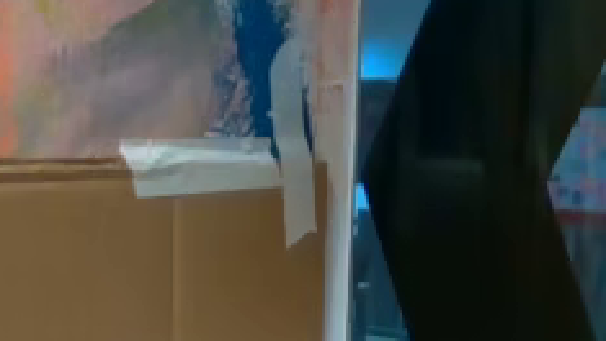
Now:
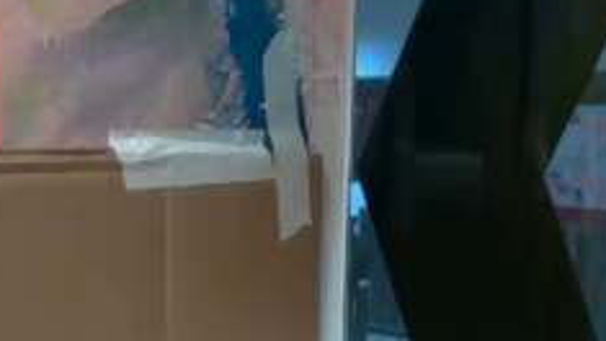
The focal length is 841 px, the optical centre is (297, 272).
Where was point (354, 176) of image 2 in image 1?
[358, 183]
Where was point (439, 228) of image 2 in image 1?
[442, 235]
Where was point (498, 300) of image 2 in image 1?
[500, 307]
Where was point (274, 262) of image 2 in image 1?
[280, 268]
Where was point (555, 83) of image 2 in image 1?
[557, 90]
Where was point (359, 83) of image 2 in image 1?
[364, 90]
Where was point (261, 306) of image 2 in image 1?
[267, 311]
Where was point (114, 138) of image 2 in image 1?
[125, 147]
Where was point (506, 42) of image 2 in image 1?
[509, 53]
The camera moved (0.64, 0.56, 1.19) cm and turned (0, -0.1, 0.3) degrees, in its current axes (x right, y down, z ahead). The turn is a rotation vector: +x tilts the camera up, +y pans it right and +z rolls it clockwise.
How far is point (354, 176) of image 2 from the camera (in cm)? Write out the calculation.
Same point in image 1: (358, 183)
Lens distortion: small
With the camera's turn undone = (358, 183) rotated by (0, 0.1, -0.3) degrees = (359, 183)
Disparity in y = 183 - 176 = 7 px, too small to triangulate
Estimated depth ≈ 89.1 cm
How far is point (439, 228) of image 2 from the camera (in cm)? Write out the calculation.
Same point in image 1: (442, 235)
Lens distortion: small
With the camera's turn undone = (442, 235) rotated by (0, 0.1, -0.3) degrees = (443, 234)
Disparity in y = 234 - 228 = 6 px, too small to triangulate
Estimated depth ≈ 84.2 cm
